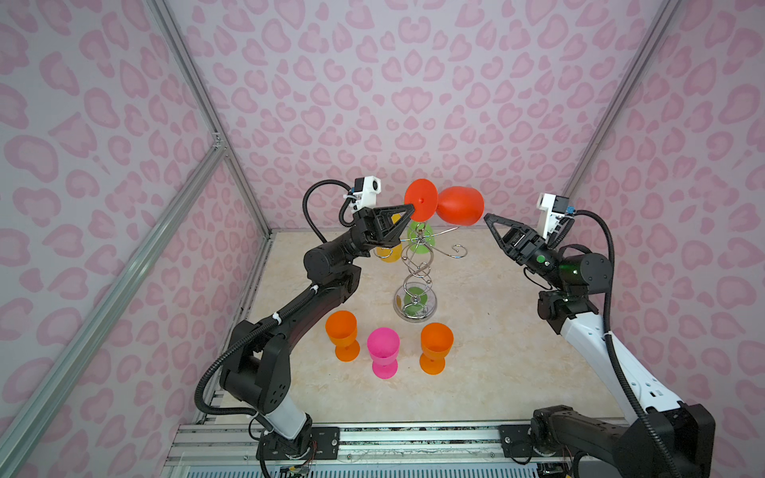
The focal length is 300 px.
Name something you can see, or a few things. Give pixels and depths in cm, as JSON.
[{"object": "pink wine glass", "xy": [384, 342], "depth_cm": 77.4}]
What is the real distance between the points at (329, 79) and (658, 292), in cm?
106.3
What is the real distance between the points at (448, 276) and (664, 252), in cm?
59.7
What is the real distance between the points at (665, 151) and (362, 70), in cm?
82.0
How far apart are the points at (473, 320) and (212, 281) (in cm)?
83.6
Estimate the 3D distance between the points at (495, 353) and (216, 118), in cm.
109.0
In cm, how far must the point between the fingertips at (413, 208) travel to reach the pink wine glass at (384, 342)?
39.3
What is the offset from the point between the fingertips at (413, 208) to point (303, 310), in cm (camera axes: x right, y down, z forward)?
-19.5, 18.1, -2.0
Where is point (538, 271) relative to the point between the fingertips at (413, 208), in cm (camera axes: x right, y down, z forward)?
24.8, 11.6, 4.2
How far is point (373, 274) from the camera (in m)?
1.084
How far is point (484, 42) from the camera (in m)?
0.782
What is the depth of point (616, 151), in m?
0.909
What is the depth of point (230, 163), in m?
0.991
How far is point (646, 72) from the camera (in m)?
0.788
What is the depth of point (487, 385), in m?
0.843
